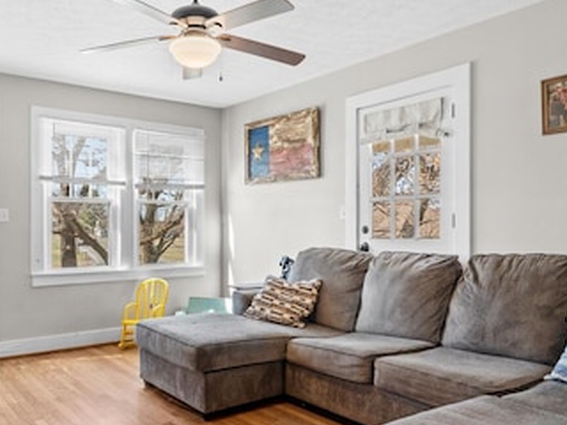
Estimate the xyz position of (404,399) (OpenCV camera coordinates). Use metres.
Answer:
(0.59, 0.93, 2.62)

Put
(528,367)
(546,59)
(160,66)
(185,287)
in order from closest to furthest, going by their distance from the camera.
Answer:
1. (528,367)
2. (546,59)
3. (160,66)
4. (185,287)

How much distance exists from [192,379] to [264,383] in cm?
47

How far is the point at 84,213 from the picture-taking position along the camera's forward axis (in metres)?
4.62

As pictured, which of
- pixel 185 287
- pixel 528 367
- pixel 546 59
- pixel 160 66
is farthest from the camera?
pixel 185 287

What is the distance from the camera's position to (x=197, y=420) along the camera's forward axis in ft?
9.50

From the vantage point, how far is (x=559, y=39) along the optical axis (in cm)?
313

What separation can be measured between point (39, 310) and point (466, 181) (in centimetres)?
353

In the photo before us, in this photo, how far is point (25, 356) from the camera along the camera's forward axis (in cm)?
413

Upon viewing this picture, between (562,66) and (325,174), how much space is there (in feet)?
6.12

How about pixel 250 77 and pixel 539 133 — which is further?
pixel 250 77

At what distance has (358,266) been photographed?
3.74 meters

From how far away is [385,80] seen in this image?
4.02 metres

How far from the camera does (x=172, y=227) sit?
17.2ft

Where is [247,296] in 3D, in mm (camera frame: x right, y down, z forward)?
(-289, 639, 3888)

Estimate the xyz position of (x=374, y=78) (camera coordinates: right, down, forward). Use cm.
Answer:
(67, -101, 409)

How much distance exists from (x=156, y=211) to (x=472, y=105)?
3013mm

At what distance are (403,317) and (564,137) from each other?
53.7 inches

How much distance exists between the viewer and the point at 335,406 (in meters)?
2.93

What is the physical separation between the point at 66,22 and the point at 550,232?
3.13 m

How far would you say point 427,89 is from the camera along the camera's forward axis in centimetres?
374

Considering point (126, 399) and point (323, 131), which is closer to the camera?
point (126, 399)
